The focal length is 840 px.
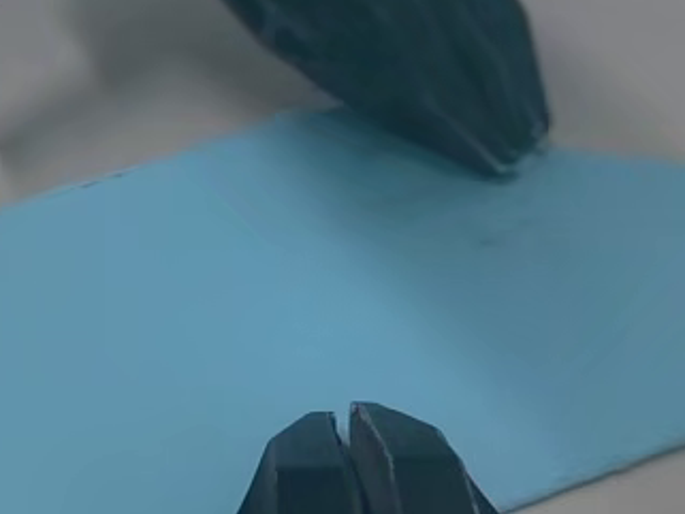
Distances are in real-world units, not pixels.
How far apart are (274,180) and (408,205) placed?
23 millimetres

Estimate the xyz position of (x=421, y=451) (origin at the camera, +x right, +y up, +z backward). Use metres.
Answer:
(0.007, -0.018, -0.077)

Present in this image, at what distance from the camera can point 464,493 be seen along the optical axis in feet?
0.24

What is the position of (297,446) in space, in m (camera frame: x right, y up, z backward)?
(-0.004, -0.019, -0.081)

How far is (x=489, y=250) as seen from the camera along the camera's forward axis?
0.12 m

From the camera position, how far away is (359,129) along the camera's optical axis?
144mm

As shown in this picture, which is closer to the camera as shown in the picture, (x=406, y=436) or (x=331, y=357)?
(x=406, y=436)

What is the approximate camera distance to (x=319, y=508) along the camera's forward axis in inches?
2.80

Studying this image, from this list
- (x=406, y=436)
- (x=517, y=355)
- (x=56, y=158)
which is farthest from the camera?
(x=56, y=158)

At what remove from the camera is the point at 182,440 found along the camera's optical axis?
104 mm

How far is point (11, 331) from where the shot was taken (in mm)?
119

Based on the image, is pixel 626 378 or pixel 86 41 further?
pixel 86 41

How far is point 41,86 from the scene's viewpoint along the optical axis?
6.46 inches

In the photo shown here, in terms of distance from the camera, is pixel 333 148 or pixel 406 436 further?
pixel 333 148

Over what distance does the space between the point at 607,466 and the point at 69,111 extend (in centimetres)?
11.5

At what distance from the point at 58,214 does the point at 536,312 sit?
78mm

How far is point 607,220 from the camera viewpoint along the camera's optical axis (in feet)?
0.41

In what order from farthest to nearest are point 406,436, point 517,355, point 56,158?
point 56,158
point 517,355
point 406,436

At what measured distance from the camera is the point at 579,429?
10.2cm

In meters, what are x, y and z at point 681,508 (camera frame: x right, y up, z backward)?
(0.039, -0.029, -0.096)

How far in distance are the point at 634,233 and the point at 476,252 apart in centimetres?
2.2

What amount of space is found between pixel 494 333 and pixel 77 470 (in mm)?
58
